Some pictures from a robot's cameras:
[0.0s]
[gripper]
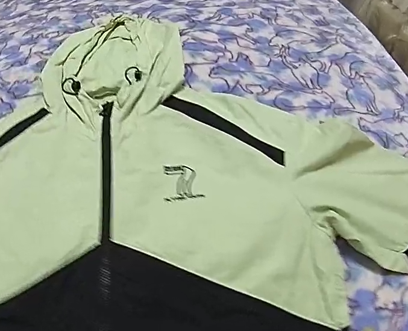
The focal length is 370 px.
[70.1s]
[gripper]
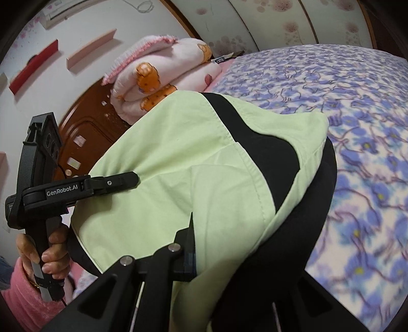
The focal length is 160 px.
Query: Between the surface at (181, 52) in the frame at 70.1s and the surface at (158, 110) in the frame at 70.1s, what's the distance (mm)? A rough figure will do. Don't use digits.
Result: Seven hundred seven millimetres.
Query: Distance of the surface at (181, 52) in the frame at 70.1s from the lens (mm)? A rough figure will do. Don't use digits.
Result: Six hundred nineteen millimetres.
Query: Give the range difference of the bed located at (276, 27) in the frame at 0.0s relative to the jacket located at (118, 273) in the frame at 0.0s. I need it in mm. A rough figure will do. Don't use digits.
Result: Four hundred twelve millimetres.
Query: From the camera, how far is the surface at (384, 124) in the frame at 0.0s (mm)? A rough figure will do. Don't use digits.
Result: Six hundred eleven millimetres.
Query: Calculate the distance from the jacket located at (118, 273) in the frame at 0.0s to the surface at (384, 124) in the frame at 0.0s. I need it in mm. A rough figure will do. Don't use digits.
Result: Five hundred twenty millimetres.
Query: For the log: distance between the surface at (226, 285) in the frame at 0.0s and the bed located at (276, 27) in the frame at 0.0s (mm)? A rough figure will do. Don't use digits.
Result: Six hundred twenty-seven millimetres.
